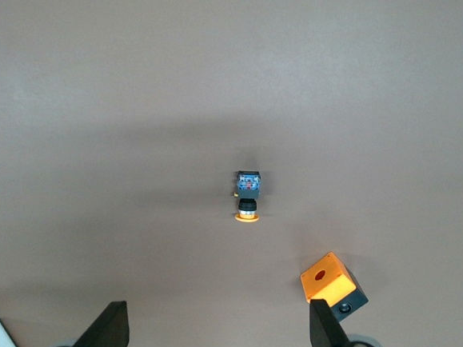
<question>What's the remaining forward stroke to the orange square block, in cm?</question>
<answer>30.6 cm</answer>
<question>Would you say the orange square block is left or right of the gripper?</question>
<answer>right</answer>
